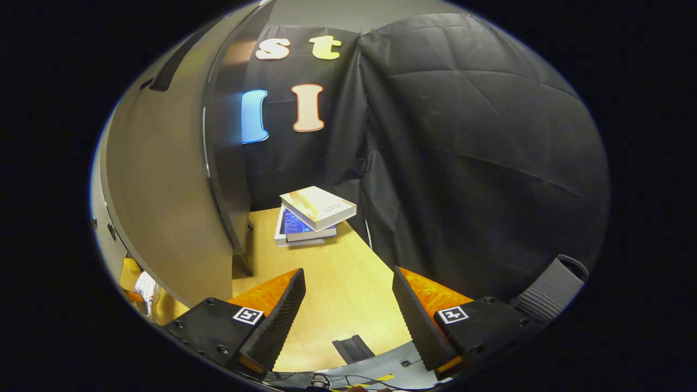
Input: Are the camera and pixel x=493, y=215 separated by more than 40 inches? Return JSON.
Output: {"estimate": false}
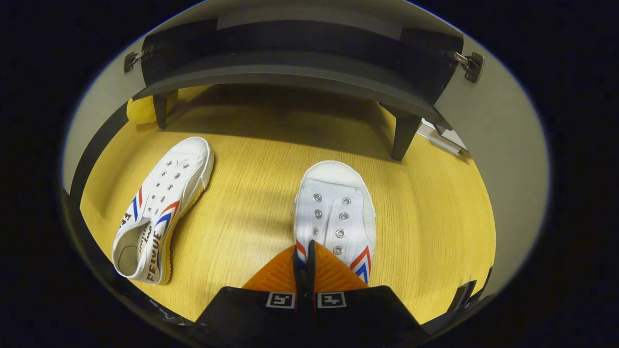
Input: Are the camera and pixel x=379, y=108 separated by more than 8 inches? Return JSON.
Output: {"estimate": true}
